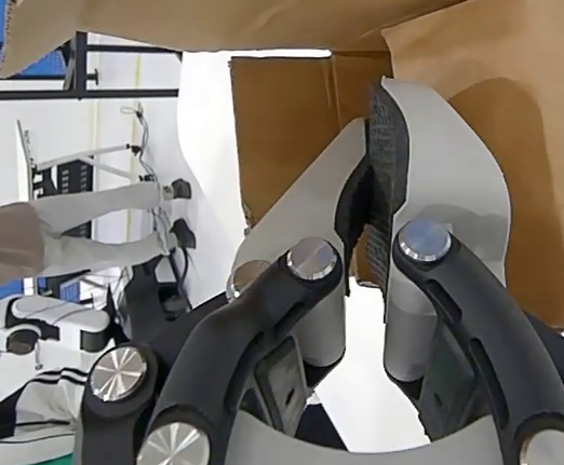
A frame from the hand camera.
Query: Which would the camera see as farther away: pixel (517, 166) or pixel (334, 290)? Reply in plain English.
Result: My answer is pixel (517, 166).
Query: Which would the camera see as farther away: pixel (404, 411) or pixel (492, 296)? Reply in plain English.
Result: My answer is pixel (404, 411).
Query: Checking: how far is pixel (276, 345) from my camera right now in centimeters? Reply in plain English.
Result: 7.9 cm or so.
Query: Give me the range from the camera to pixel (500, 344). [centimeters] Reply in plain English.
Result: Roughly 6.7 cm.
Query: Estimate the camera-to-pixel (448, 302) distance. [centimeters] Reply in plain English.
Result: That's 7.3 cm.
